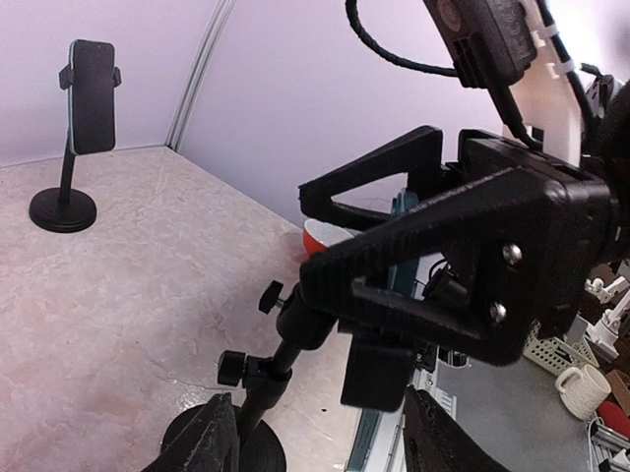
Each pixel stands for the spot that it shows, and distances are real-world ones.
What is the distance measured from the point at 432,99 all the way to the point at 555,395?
27.28 inches

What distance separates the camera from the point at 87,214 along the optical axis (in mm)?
442

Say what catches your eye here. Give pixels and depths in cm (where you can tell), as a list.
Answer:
- red bowl [320, 236]
- black block [379, 372]: 12.1 cm

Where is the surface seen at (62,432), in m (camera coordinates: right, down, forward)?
(-0.211, 0.163, 0.203)

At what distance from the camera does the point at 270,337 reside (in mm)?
431

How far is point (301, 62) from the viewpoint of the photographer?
740 mm

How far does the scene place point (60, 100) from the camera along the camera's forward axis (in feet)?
1.692

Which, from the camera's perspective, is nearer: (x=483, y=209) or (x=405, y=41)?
(x=483, y=209)

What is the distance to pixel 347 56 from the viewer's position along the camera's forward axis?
2.298 feet

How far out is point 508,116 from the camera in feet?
0.383

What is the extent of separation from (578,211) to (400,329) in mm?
66

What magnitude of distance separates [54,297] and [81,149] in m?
0.177

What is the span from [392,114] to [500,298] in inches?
26.73

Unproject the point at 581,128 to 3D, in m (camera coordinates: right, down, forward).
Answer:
(0.099, -0.041, 0.099)

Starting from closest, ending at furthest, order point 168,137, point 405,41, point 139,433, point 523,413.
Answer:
point 139,433 < point 523,413 < point 405,41 < point 168,137

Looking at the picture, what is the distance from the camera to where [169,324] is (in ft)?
1.220

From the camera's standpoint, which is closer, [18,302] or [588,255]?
[588,255]

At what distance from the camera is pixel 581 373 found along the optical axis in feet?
1.774
